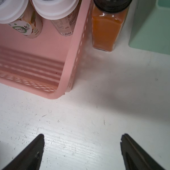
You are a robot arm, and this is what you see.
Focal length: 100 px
**What's the hand-relative offset to the brown spice jar @ (108, 26)? Reply in plain English.**
3.3 cm to the right, 9.5 cm up and 8.2 cm forward, relative to the hand.

